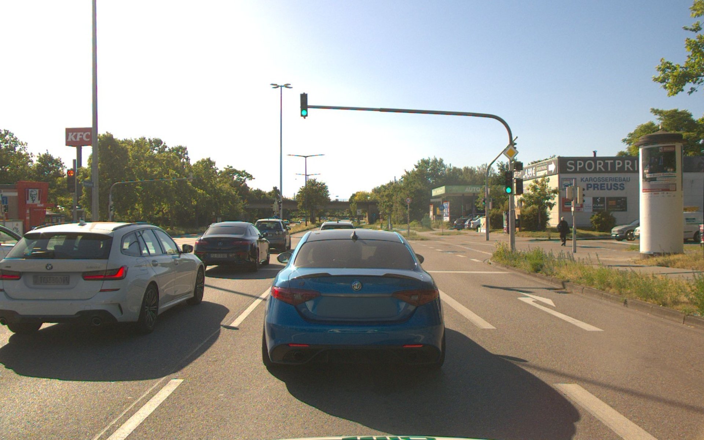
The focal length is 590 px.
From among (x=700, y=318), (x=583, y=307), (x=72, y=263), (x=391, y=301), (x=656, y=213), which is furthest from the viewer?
(x=656, y=213)

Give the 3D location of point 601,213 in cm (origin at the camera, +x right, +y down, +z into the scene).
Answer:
(2059, -24, 5001)

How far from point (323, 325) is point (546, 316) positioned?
587 centimetres

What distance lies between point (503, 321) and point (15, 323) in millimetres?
6727

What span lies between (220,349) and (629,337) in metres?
5.50

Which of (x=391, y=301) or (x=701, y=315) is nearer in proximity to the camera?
(x=391, y=301)

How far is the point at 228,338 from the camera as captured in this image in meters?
7.69

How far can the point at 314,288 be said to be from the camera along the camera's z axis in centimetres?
531

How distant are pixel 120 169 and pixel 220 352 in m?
66.0

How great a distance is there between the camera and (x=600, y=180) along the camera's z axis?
175ft

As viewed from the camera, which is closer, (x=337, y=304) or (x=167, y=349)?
(x=337, y=304)

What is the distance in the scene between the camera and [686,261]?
17.1 m

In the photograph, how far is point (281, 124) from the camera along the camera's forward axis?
59.0m

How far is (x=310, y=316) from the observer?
17.4 feet

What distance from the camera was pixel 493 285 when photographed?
1468cm

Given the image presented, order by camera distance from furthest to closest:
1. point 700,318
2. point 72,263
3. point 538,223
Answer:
1. point 538,223
2. point 700,318
3. point 72,263

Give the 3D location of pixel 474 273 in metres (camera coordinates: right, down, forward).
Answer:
(3.55, 1.65, 18.01)

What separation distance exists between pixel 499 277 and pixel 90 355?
1237 cm

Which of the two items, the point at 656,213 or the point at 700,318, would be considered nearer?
the point at 700,318

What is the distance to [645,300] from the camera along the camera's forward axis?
11.2m

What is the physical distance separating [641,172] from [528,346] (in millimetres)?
15668

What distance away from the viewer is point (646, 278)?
13.3 meters

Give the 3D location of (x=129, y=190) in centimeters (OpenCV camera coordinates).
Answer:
(-2625, -285, 6803)
